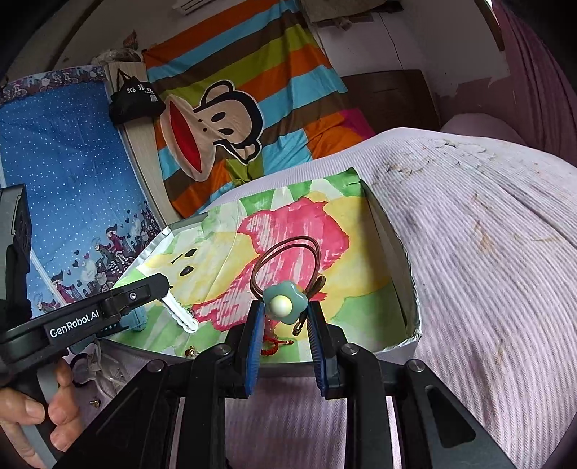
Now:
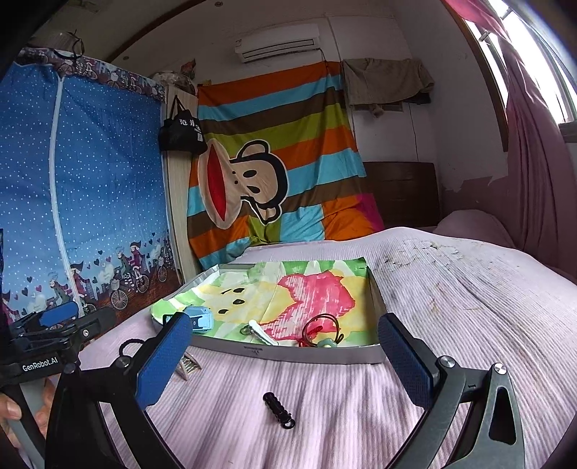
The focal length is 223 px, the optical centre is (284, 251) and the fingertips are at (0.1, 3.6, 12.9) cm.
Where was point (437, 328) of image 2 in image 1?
[502, 283]
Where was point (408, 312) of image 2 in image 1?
[442, 248]
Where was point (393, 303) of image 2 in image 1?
[412, 233]
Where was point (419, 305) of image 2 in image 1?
[457, 234]
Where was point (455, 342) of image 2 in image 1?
[537, 313]
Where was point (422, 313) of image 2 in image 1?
[466, 249]
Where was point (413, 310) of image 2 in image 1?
[450, 245]
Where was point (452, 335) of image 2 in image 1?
[530, 298]
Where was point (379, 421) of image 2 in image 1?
out of view
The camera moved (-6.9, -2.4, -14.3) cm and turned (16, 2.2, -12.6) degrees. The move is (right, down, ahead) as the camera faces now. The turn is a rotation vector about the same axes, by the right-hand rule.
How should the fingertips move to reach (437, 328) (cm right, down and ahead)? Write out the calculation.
In image 1: (502, 283)
Lens distortion: significant, but it mostly cancels in the depth
Without the rotation = (502, 283) rotated by (-16, -2.2, 12.6) degrees = (490, 400)
Disparity in y = 400 - 328 = 72 px
Pixels from centre = 400 - 251 = 149 px
Depth = (focal length * move down - pixels from centre * move ahead) / disparity = (223 * (-2.4) - 149 * (-14.3)) / 72 = (-535.2 - (-2130.7)) / 72 = 1595.5 / 72 = 22.2 cm
Right of the camera ≈ 19.6 cm
Down from the camera ≈ 9.9 cm
Offset = (right, down, depth) - fingertips = (19.6, 9.9, 22.2) - (0.1, 3.6, 12.9) = (19.5, 6.3, 9.3) cm
Would the fingertips close on that exact spot? no
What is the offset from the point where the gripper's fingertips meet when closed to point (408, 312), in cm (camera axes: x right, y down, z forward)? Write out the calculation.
In image 1: (442, 248)
Lens distortion: too large to triangulate
Depth ≈ 29.0 cm
Right of the camera ≈ 18.8 cm
Down from the camera ≈ 9.2 cm
Offset = (right, down, depth) - fingertips = (18.8, 9.2, 29.0) - (0.1, 3.6, 12.9) = (18.7, 5.6, 16.1) cm
Would the fingertips close on that exact spot? no
